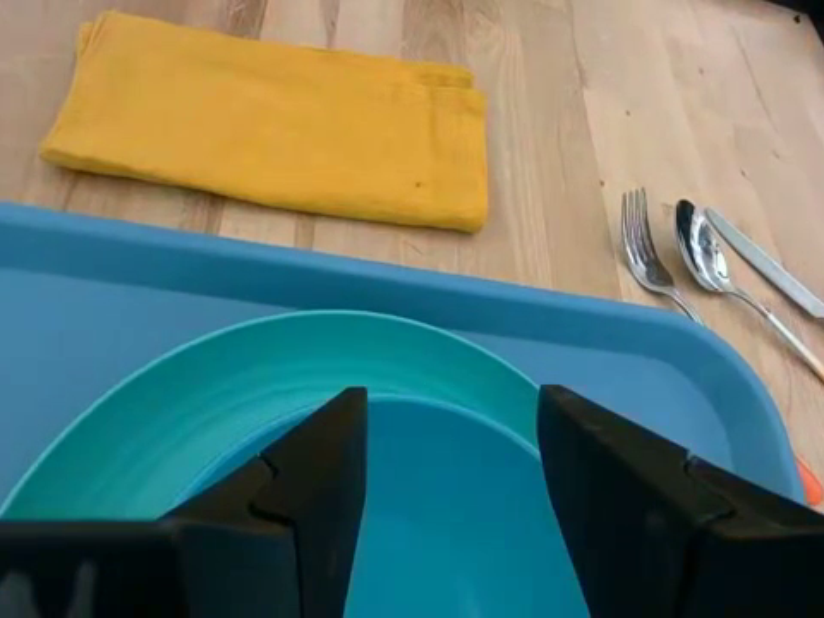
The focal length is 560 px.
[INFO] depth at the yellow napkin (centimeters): 32
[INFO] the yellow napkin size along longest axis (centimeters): 23
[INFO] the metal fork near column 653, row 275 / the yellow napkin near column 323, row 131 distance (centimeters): 22
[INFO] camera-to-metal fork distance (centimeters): 35
